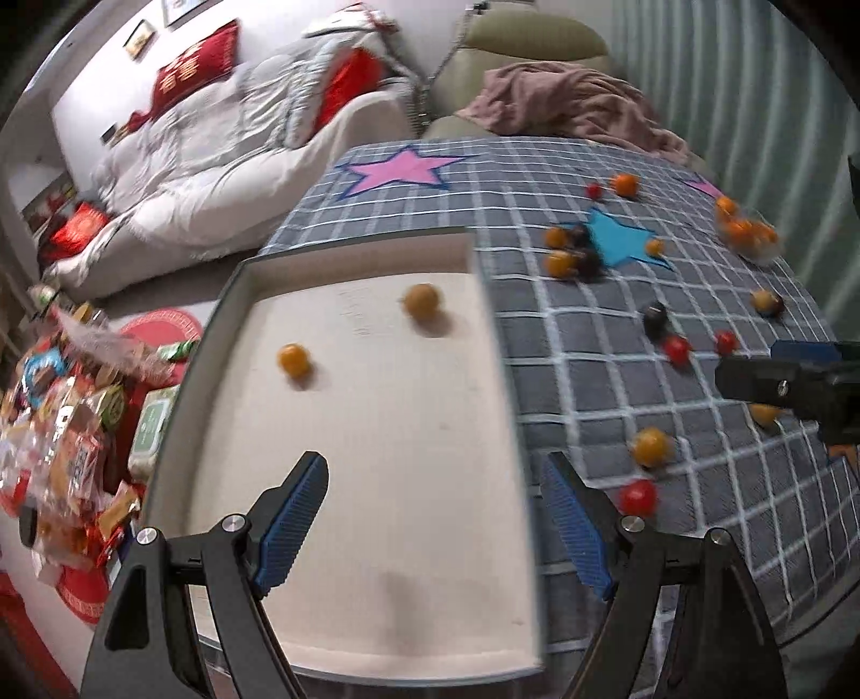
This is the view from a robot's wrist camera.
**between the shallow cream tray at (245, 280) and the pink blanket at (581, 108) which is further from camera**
The pink blanket is deeper.

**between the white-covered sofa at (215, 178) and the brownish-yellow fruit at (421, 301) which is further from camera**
The white-covered sofa is deeper.

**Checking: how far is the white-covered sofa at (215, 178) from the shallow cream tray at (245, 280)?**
Somewhere around 115.5 cm.

